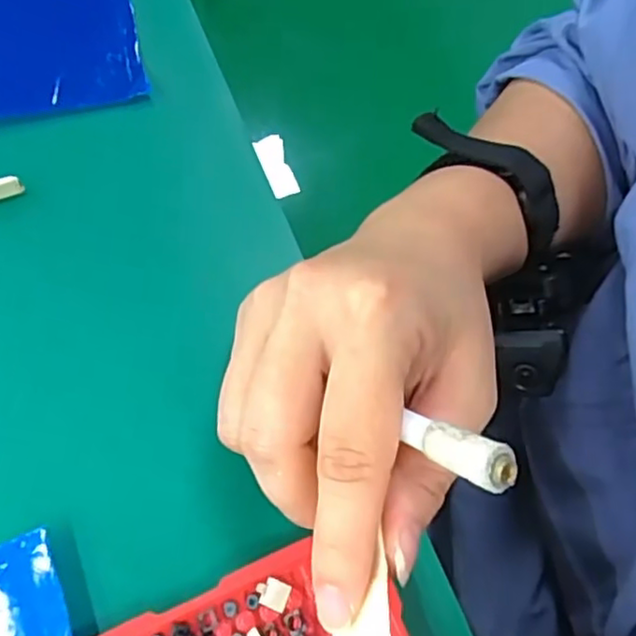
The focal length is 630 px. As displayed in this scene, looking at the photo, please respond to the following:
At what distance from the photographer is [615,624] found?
0.234 m

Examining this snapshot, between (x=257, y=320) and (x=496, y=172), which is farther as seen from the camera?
(x=496, y=172)

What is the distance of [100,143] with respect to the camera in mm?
267

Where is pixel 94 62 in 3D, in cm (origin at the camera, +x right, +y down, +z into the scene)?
(-10.7, -12.3, 28.1)

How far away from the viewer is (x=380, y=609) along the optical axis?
16.3 cm

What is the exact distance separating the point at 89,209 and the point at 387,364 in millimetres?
160

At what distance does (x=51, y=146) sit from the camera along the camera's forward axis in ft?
0.861

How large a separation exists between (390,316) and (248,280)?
0.100 m

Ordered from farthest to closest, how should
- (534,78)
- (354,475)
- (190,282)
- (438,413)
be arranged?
(534,78) > (190,282) > (438,413) > (354,475)

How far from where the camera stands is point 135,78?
10.89 inches

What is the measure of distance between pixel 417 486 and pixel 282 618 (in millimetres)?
71

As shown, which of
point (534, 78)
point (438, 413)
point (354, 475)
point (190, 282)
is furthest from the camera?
point (534, 78)

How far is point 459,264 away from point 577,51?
0.167 metres

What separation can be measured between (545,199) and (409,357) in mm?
128

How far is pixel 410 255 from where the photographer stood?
0.620ft

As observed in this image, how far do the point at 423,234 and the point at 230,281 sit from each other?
8.3 cm

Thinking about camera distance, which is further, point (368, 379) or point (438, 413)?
point (438, 413)

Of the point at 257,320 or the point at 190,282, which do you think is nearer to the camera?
the point at 257,320

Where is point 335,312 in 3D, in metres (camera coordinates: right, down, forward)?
(0.004, -0.002, 0.169)

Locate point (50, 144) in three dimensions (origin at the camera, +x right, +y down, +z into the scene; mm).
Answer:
(-119, -77, 262)

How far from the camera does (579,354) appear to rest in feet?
0.916

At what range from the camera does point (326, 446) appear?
0.163 metres

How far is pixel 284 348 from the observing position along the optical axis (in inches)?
6.82
